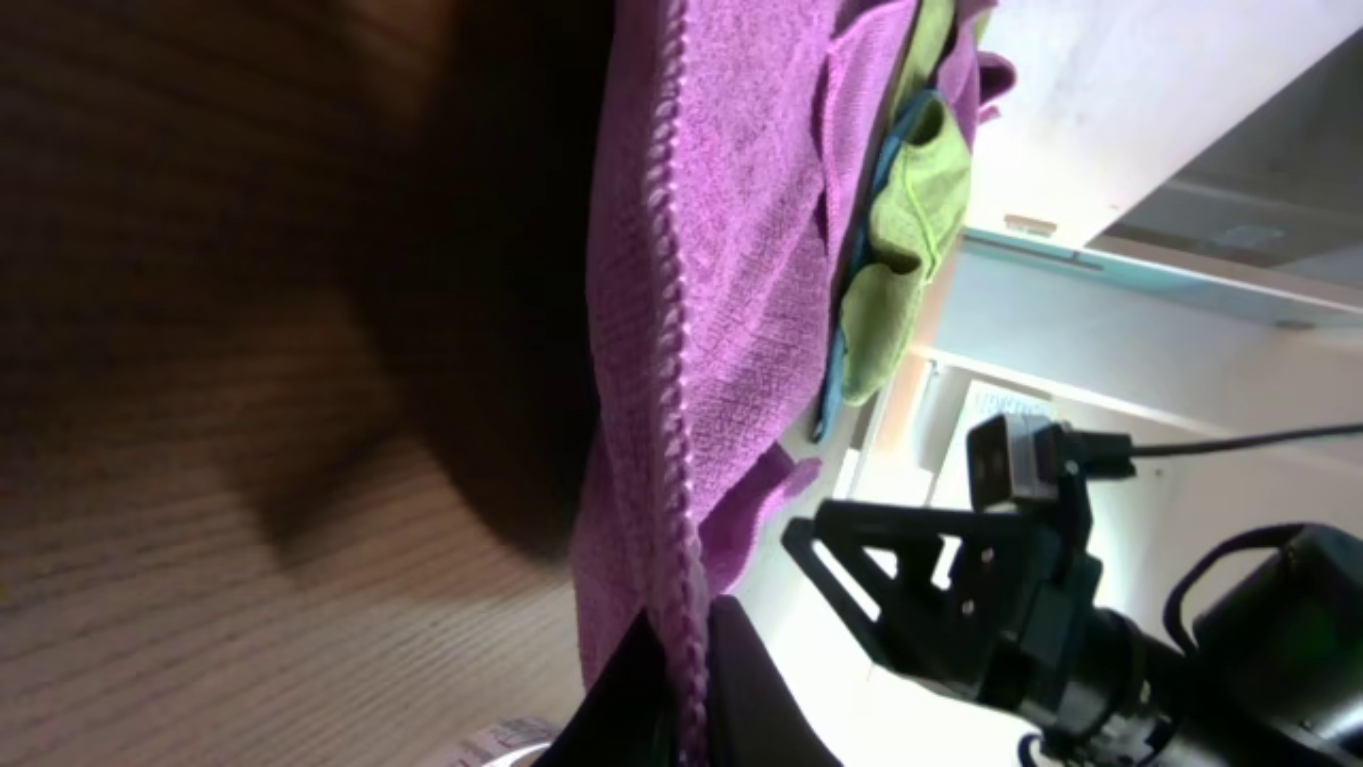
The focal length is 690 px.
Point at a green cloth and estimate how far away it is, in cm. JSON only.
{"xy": [921, 203], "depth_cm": 50.7}
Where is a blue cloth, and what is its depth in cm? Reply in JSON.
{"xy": [831, 408], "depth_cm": 58.8}
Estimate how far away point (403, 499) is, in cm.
12.7
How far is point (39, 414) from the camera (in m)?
0.070
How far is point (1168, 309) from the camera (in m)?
2.856
